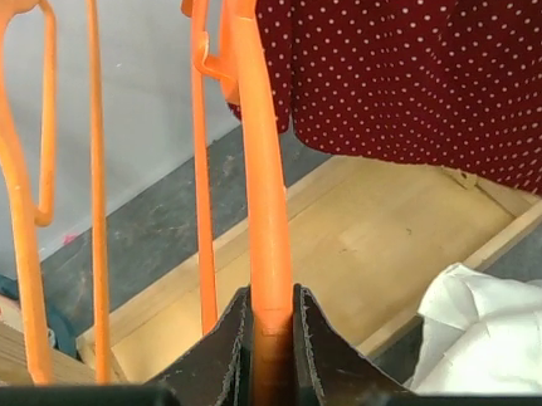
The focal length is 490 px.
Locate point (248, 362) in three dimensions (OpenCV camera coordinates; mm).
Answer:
(-5, 33, 101)

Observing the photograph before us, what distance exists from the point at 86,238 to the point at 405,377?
1.626 ft

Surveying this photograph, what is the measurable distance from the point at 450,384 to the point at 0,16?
15.68 inches

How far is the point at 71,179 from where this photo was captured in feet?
2.281

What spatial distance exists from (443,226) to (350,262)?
5.28 inches

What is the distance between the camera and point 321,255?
0.659 meters

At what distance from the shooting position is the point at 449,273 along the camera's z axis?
458 mm

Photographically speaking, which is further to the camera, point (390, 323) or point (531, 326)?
point (390, 323)

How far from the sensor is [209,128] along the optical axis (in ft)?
2.581

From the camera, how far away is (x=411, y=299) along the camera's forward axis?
0.607 metres

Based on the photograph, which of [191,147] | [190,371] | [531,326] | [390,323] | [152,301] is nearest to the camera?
[190,371]

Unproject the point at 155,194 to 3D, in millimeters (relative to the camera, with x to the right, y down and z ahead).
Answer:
(-177, -12, 765)

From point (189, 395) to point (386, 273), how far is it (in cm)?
58.6

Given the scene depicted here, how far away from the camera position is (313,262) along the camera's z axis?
2.154ft

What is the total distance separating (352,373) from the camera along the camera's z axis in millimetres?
82

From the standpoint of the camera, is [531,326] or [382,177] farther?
[382,177]

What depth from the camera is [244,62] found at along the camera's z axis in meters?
0.157

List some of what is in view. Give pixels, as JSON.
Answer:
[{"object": "hanger", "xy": [260, 185]}]
